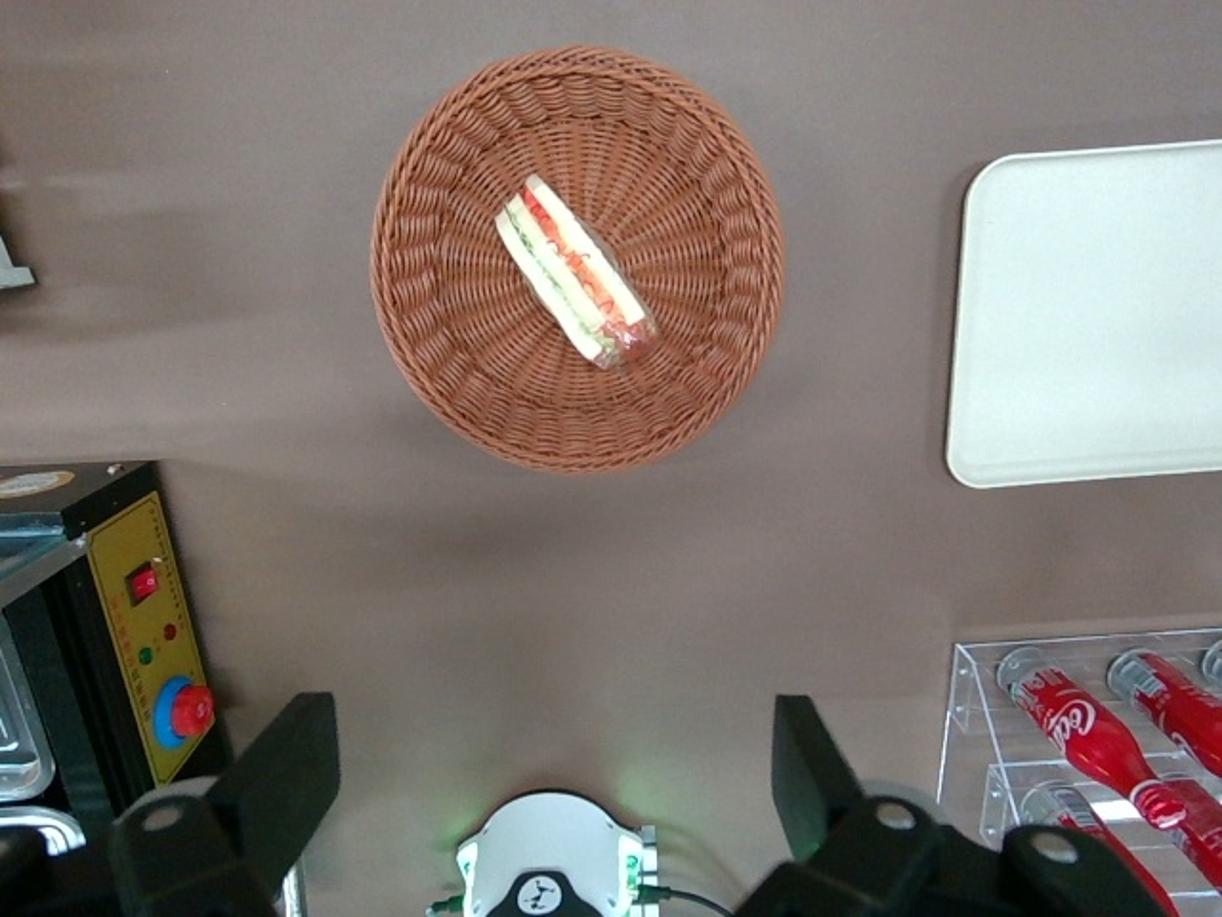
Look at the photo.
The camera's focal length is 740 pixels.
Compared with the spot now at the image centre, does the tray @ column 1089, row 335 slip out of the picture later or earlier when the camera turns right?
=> later
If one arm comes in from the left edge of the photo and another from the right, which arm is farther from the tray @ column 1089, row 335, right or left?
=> left
